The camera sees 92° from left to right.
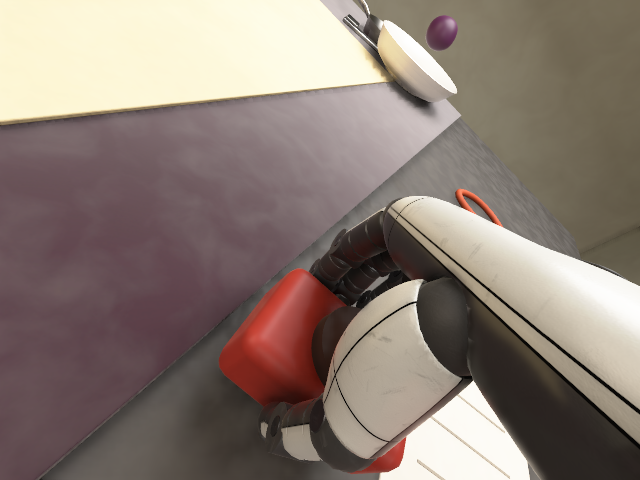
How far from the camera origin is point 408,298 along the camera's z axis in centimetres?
10.2

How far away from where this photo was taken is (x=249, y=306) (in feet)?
0.951

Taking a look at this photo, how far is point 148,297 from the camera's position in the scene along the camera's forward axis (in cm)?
22.7

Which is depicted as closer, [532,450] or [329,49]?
[532,450]

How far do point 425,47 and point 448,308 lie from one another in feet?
12.306

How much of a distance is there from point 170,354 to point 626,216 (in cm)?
404.2

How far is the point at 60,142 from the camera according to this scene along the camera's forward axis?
9.98 inches

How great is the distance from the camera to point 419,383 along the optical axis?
0.316ft

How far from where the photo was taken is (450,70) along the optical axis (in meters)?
3.103

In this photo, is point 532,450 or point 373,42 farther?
point 373,42

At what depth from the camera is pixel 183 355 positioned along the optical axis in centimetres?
23.6

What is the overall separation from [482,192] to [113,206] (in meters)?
0.956

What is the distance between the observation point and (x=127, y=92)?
316mm

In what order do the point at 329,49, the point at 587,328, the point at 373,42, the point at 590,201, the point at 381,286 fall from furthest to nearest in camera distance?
the point at 590,201, the point at 373,42, the point at 329,49, the point at 381,286, the point at 587,328

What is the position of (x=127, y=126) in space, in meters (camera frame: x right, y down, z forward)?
(-0.187, -0.110, 0.300)

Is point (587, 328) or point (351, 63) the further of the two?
point (351, 63)

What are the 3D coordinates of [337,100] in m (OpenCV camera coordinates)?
(0.036, -0.286, 0.635)

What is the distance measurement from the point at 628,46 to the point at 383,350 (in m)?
3.738

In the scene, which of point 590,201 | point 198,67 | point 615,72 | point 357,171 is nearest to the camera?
point 198,67

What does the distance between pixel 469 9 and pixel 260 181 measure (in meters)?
3.511

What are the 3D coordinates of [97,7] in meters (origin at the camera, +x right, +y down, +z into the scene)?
(-0.259, -0.271, 0.361)

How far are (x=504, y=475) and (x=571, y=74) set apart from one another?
137.90 inches

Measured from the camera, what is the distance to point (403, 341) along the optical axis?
0.320 feet
